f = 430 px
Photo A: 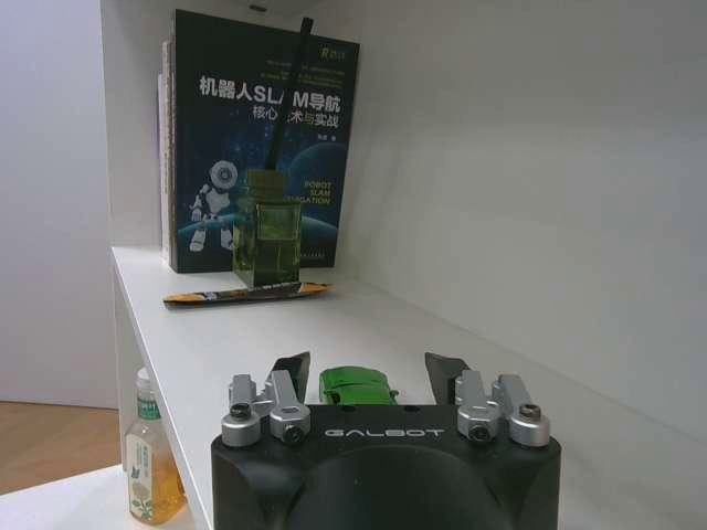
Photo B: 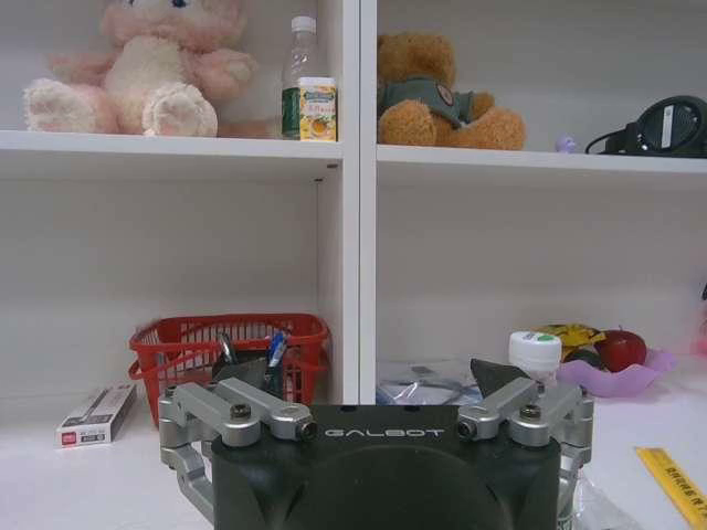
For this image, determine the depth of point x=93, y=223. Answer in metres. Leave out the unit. 0.651
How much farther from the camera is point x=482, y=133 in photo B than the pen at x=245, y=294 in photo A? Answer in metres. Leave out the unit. 0.169
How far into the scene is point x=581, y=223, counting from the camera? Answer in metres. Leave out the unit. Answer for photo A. 0.273
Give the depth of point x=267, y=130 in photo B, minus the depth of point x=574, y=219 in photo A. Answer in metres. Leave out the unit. 0.354
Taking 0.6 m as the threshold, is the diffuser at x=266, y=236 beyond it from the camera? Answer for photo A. no
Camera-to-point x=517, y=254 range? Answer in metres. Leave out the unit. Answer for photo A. 0.315
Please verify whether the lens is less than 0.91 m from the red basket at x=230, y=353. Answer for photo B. yes
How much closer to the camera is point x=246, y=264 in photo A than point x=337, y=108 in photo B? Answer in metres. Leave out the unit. 0.073
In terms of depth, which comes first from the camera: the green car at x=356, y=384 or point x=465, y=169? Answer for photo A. green car at x=356, y=384
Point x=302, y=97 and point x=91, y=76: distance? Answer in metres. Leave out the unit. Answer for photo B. 0.280
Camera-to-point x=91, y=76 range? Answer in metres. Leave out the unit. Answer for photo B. 0.543
